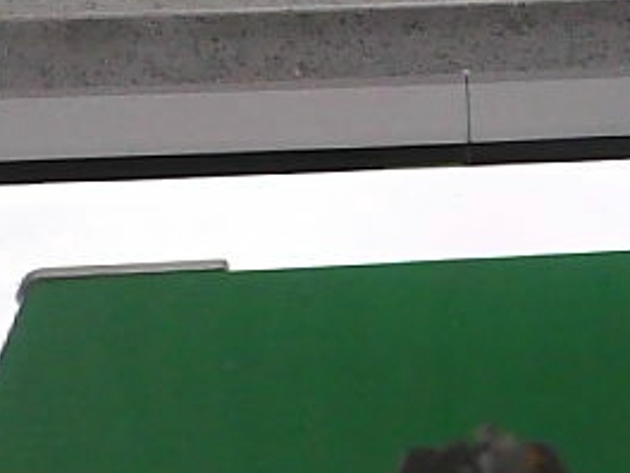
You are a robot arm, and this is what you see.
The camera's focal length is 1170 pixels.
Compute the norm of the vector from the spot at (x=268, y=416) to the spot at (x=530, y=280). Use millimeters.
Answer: 113mm.
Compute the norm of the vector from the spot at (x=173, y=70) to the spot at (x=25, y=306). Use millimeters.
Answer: 184mm.
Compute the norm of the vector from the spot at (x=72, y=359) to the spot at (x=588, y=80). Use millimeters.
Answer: 297mm.
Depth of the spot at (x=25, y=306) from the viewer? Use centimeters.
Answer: 45.4cm.
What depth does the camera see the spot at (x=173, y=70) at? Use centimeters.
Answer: 59.9cm.
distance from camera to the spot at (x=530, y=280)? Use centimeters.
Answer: 43.4cm.
